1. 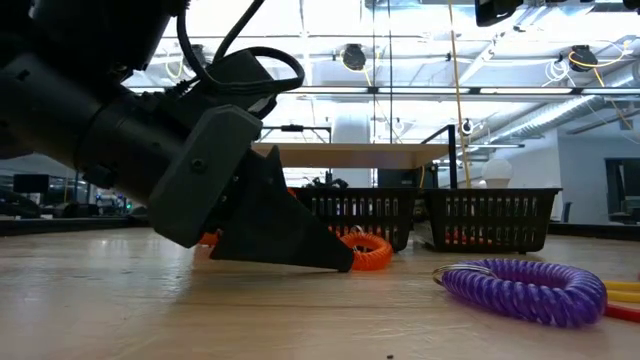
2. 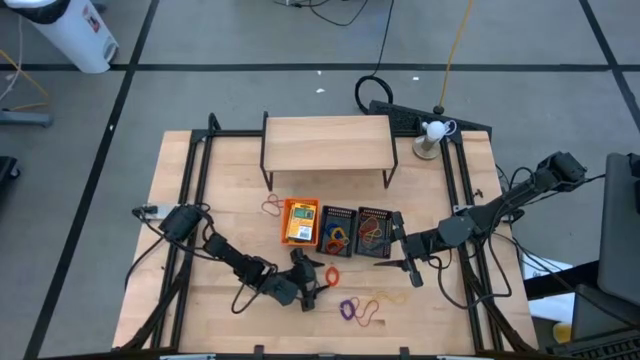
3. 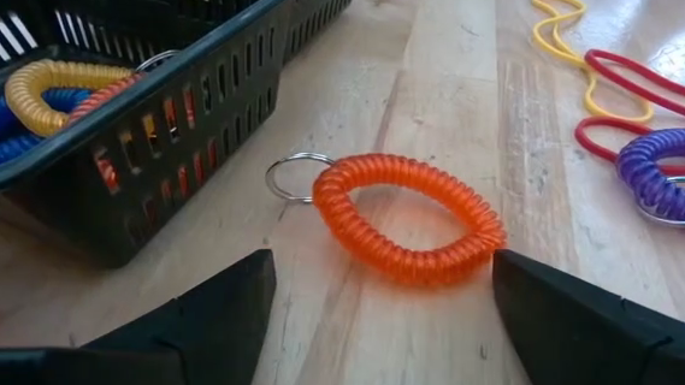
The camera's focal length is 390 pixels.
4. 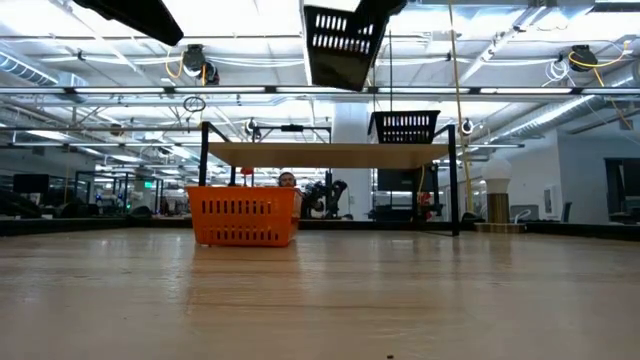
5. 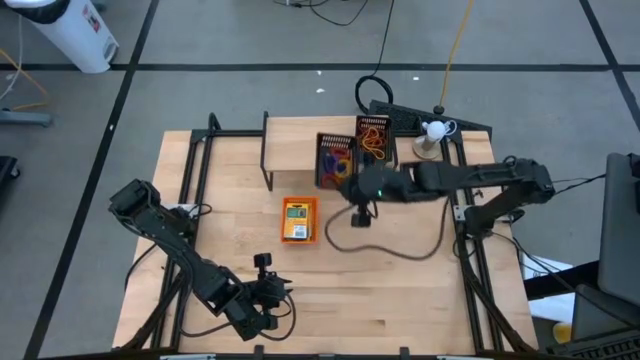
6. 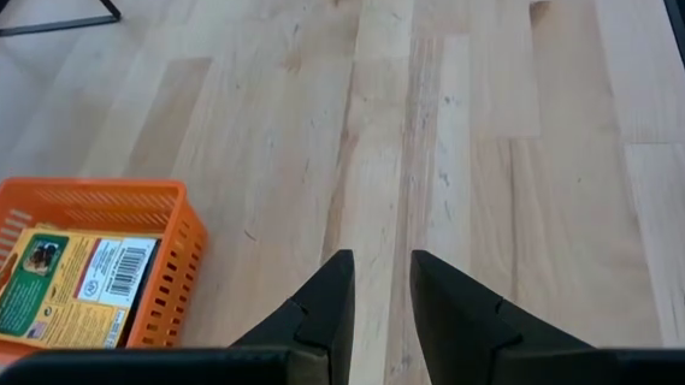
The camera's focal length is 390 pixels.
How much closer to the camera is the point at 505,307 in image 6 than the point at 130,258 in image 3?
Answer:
4.2 centimeters
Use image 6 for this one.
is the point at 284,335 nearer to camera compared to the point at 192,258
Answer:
Yes
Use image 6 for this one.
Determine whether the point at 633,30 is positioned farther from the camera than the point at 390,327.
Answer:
Yes
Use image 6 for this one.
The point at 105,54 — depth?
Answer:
41.6 centimeters
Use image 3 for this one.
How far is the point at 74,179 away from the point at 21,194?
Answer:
1.2 centimeters
